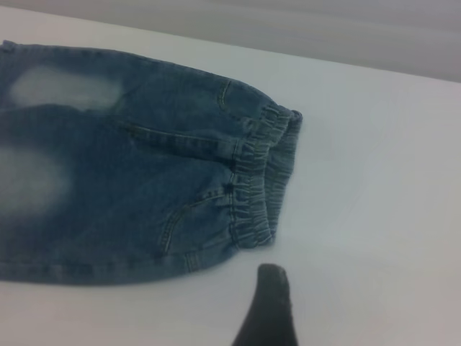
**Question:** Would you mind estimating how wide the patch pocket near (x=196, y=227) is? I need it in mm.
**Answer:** It measures about 80 millimeters.

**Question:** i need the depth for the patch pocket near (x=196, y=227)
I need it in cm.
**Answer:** Somewhere near 49.8 centimeters.

